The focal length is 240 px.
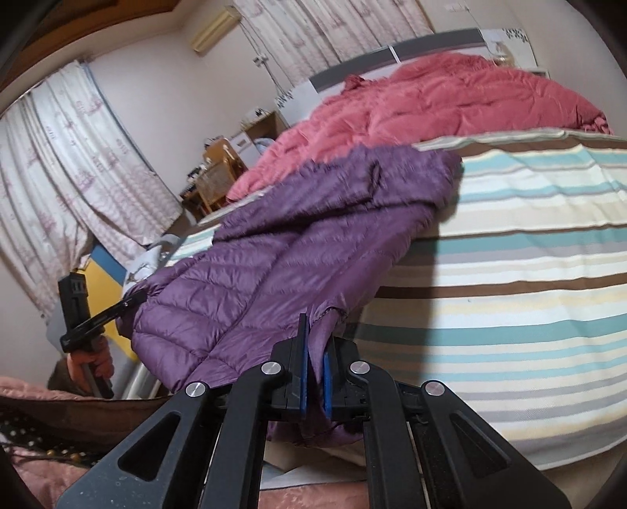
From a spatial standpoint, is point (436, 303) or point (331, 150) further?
point (331, 150)

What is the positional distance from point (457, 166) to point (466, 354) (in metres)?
0.319

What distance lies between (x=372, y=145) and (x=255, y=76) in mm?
2570

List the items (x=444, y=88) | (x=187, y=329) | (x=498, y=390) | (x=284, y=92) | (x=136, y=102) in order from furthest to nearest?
(x=284, y=92)
(x=136, y=102)
(x=444, y=88)
(x=187, y=329)
(x=498, y=390)

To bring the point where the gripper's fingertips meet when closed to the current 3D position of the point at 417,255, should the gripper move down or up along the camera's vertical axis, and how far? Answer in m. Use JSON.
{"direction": "up", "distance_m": 0.044}

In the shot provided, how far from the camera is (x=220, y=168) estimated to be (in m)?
1.611

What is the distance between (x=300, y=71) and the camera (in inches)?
77.61

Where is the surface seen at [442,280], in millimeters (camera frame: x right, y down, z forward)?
(137, 20, 231)

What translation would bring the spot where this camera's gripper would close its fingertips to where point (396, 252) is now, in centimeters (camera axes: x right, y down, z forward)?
(6.6, -4.4, 5.7)

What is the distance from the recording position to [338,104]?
1.361m

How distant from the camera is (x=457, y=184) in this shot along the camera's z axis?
0.317 meters

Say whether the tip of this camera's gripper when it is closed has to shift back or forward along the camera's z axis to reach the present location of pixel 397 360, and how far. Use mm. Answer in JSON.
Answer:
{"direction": "forward", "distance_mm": 69}

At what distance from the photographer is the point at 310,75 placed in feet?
6.516

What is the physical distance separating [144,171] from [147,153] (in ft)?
0.796

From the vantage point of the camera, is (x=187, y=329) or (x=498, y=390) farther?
(x=187, y=329)

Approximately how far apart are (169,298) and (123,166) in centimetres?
196.9

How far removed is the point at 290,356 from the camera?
0.093 m

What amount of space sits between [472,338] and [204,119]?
297.9 centimetres

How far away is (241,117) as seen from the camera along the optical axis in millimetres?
2591

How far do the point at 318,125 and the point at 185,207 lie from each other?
1.625m

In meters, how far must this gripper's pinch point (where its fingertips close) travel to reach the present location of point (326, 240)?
0.184

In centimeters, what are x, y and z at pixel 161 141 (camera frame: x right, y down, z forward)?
(-149.6, -117.8, 179.0)

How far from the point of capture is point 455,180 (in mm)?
325

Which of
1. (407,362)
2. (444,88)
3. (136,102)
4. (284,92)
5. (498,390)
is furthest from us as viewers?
(284,92)

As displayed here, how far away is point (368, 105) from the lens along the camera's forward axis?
1.008 meters

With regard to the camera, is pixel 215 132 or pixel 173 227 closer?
pixel 173 227

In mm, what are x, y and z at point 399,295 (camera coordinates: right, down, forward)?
(92, 37, 247)
